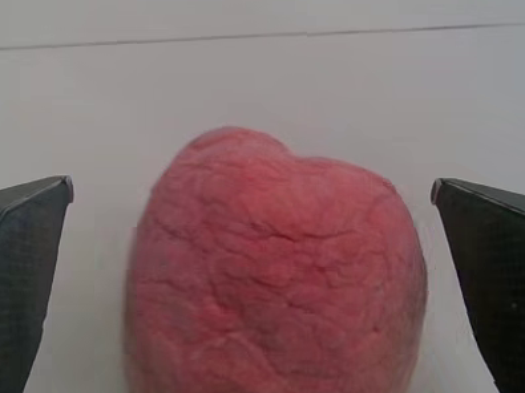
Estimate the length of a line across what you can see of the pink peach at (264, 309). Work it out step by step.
Actual size ≈ 4.9 cm
Endpoints: (130, 265), (415, 360)
Size in pixels = sqrt((415 - 130)^2 + (360 - 265)^2) = 300 px
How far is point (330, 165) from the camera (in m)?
0.088
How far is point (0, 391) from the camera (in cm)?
6.8
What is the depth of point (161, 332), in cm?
8.0
